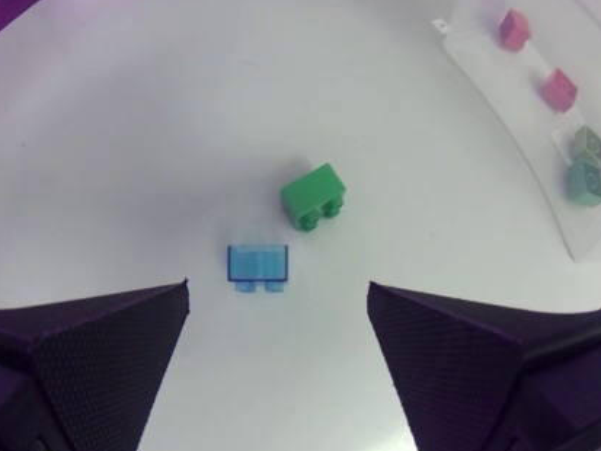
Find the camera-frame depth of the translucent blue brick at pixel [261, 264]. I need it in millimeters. 170
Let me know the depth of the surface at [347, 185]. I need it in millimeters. 214
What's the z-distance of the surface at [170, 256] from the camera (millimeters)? 200
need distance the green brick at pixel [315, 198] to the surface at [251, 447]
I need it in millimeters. 158
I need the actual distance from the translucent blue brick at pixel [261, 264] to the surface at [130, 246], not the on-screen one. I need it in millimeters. 98
